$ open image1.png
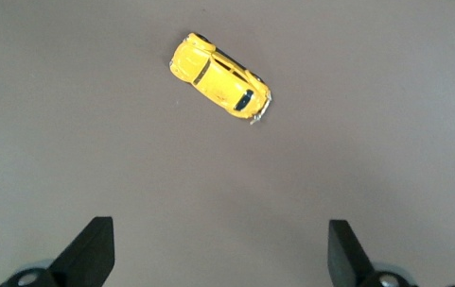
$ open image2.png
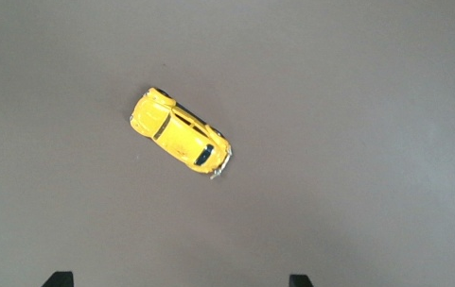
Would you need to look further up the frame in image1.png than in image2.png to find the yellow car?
yes
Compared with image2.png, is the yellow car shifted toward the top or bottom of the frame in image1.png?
top
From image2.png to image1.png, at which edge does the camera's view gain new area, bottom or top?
bottom
